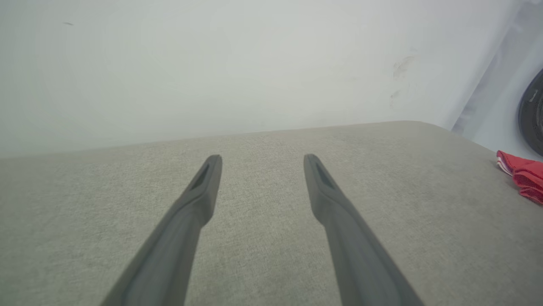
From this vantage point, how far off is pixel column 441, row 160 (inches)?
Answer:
approx. 13.8 in
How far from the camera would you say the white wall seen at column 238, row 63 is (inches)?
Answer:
approx. 18.6 in
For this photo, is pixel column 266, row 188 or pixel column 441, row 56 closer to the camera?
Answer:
pixel column 266, row 188
